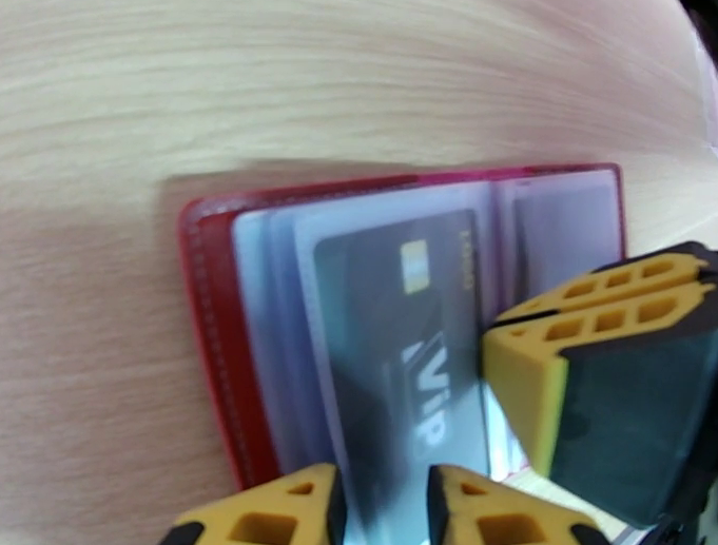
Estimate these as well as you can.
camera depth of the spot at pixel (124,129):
7.7 centimeters
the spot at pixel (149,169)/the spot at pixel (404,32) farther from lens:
the spot at pixel (404,32)
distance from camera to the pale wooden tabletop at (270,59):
9.0 centimeters
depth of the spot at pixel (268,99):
9.2 centimeters
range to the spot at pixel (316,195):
9.9 centimeters
